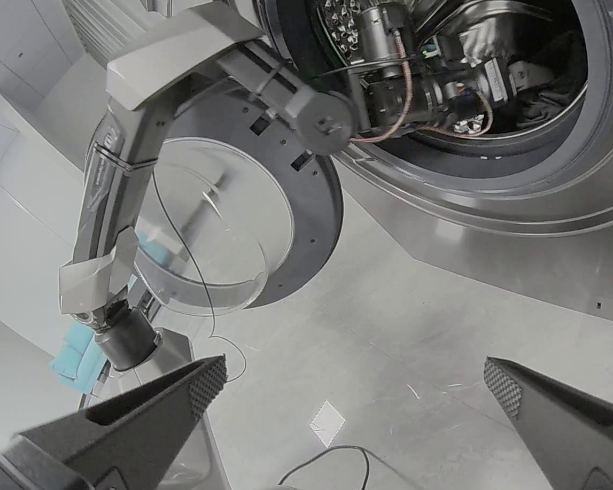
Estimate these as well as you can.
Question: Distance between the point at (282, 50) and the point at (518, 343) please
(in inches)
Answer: 22.7 inches

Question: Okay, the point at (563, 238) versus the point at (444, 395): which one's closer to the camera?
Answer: The point at (563, 238)

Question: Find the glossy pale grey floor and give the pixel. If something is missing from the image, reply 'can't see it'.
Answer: (434, 344)

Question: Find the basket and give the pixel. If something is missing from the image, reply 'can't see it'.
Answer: can't see it

